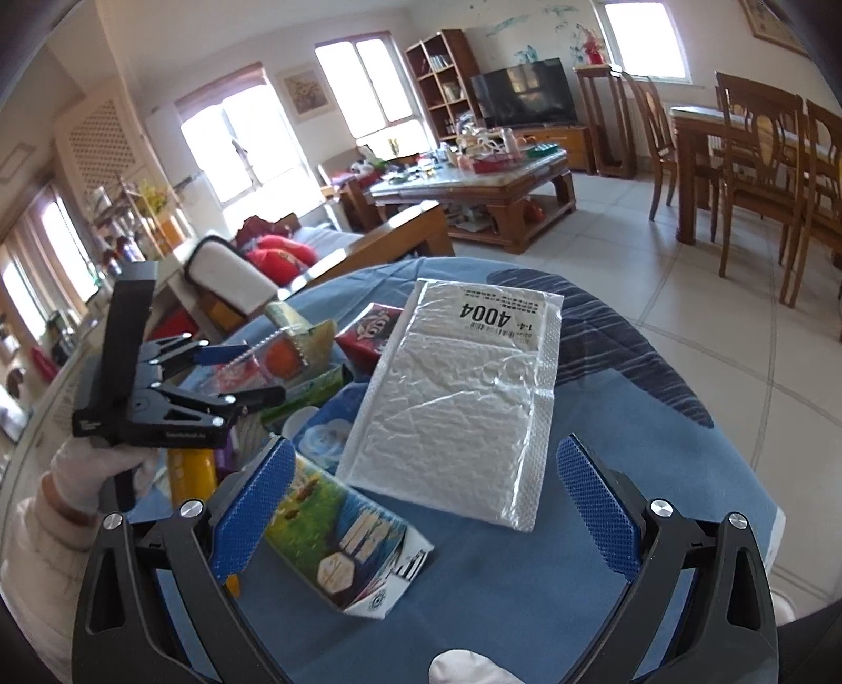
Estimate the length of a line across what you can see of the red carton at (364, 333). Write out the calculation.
Physical size ≈ 5.1 cm
Edge pixels: (351, 361), (378, 304)
Size in the image = √((378 − 351)² + (361 − 304)²) = 63 px
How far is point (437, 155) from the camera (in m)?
2.273
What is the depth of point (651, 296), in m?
1.206
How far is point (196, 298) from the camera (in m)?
0.879
